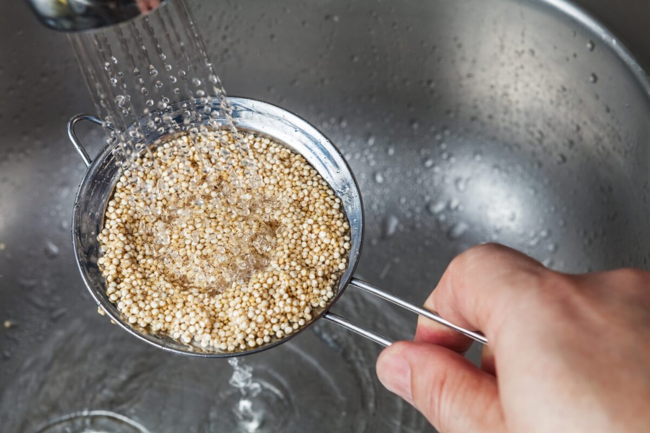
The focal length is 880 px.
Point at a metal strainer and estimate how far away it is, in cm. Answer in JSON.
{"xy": [246, 123], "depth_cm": 31.6}
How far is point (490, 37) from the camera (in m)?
0.344
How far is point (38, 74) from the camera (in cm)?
35.2
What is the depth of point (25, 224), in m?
0.363
